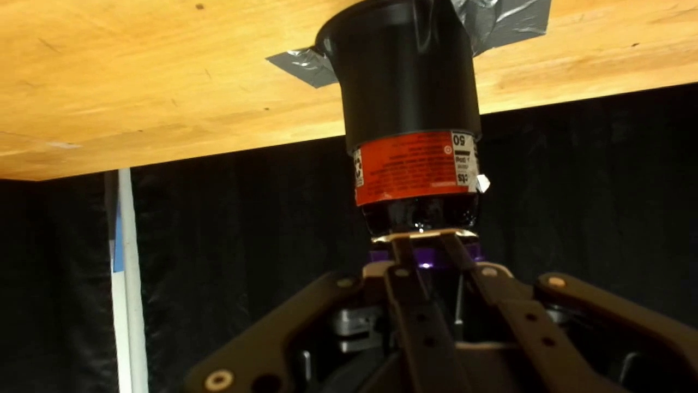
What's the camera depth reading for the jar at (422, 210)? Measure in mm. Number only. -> 213
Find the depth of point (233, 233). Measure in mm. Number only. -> 792
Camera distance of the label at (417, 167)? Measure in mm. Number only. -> 211
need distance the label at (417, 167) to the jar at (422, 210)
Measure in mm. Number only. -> 23
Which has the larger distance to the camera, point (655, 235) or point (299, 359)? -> point (655, 235)
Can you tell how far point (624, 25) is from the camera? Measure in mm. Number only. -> 265
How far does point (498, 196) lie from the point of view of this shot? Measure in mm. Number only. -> 697
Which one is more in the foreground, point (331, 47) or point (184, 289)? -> point (331, 47)
